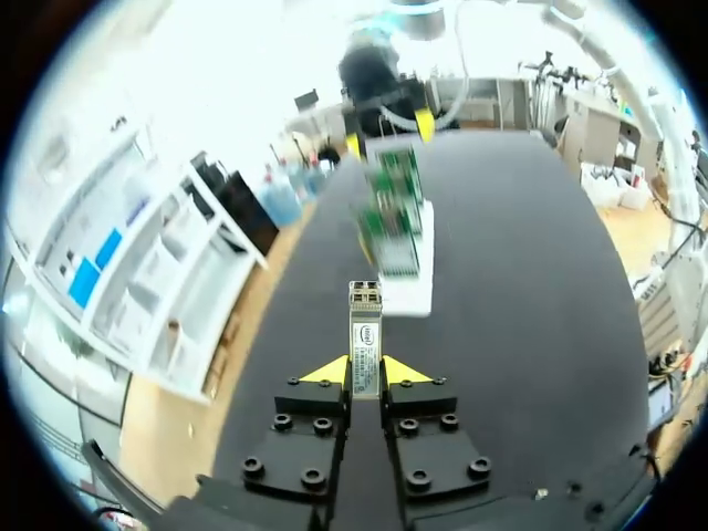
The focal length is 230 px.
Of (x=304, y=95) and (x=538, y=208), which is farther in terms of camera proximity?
(x=304, y=95)

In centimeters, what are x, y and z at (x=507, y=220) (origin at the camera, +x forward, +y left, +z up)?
(36.5, -26.2, 9.2)

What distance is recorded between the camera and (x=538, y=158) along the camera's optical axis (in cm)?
44.9

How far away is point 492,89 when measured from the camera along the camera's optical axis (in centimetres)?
176.8

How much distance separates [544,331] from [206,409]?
67.29 inches

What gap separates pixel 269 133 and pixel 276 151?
1.560ft

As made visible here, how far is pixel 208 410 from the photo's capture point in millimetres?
1032

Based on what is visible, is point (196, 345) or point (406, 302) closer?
point (406, 302)

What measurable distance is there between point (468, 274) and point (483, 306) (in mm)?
59

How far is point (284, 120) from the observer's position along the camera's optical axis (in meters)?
2.256

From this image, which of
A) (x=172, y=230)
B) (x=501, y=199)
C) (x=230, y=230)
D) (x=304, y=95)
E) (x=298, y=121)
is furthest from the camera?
(x=298, y=121)

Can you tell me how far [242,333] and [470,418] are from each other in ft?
4.992

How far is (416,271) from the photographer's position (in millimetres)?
308

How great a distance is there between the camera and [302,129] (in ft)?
9.159

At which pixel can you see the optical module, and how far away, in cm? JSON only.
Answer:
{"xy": [366, 331], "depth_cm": 10.1}

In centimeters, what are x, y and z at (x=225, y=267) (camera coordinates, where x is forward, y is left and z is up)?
(164.1, 113.1, 2.7)

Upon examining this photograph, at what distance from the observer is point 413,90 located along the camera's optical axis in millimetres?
239

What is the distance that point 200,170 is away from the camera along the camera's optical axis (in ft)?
4.180
